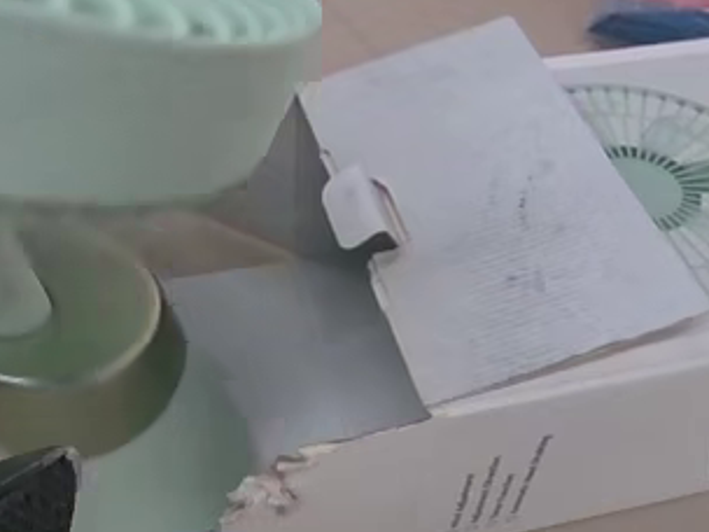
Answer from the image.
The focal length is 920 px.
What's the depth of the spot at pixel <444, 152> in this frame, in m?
Roughly 0.296 m from the viewpoint.
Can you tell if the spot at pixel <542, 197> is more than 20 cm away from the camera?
yes
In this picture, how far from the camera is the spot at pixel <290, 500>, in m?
The depth is 0.232 m.
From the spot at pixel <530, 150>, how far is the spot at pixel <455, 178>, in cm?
Looks like 2.5 cm.
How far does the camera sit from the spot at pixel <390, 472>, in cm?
About 24.4 cm.
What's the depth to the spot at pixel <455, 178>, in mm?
288 mm, roughly.
